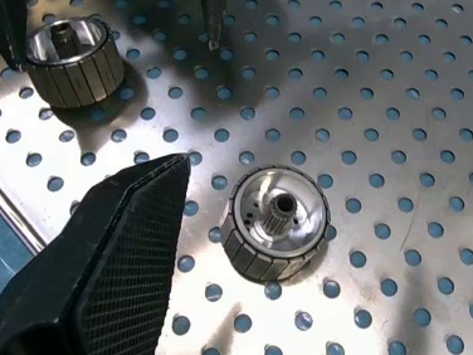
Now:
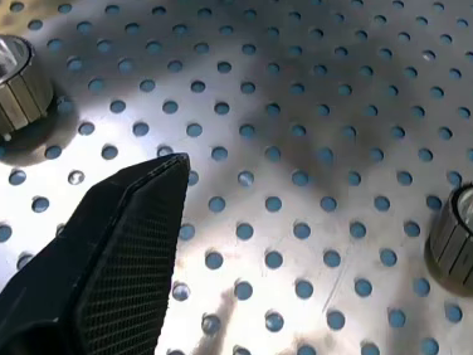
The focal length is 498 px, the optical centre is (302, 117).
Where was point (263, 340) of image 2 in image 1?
[349, 274]
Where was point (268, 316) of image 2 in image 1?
[352, 254]
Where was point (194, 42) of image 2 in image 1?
[265, 15]
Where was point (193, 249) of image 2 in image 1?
hidden
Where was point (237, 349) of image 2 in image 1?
[327, 282]
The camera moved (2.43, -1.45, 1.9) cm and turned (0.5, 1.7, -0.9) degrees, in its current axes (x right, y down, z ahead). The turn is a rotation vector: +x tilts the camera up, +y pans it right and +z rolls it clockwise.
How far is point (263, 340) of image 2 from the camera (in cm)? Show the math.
In image 1: (349, 274)
Lens distortion: small
Without the rotation = (349, 274) rotated by (-0.5, -1.7, 0.9) degrees = (332, 279)
Disparity in x = 332 − 263 = 69 px
Pixels from centre = 332 − 302 = 30 px
Depth = (focal length × move right − pixels from centre × move ahead) / disparity = (498 × 2.43 − 30 × 1.9) / 69 = (1210.14 − 57) / 69 = 1153.14 / 69 = 16.7 cm
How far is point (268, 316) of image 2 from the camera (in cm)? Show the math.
In image 1: (352, 254)
Lens distortion: small
Without the rotation = (352, 254) rotated by (-0.5, -1.7, 0.9) degrees = (335, 259)
Disparity in x = 335 − 268 = 67 px
Pixels from centre = 335 − 302 = 33 px
Depth = (focal length × move right − pixels from centre × move ahead) / disparity = (498 × 2.43 − 33 × 1.9) / 67 = (1210.14 − 62.7) / 67 = 1147.44 / 67 = 17.1 cm
